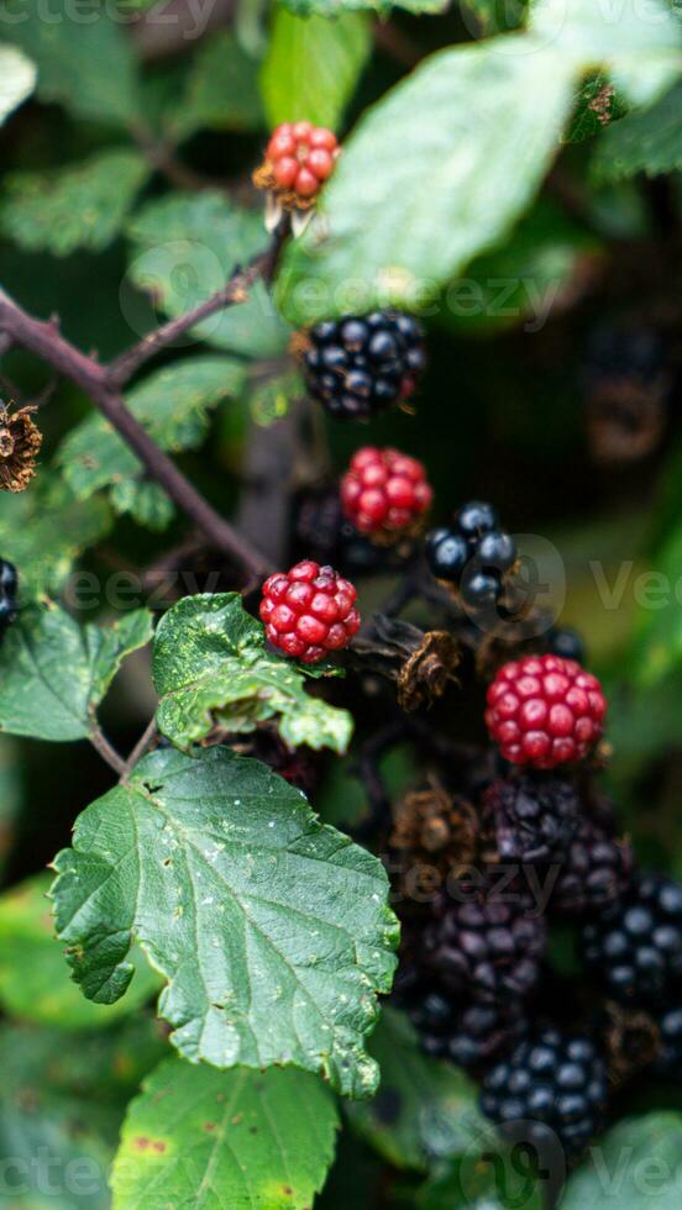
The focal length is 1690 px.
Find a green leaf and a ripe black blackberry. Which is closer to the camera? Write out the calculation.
Green leaf: at (231, 915), depth: about 21.8 cm
Ripe black blackberry: at (549, 1092), depth: about 24.5 cm
Compare the depths: 21.8 < 24.5
Answer: green leaf
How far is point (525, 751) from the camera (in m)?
0.240
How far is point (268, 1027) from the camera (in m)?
0.211
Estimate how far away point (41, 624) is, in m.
0.248
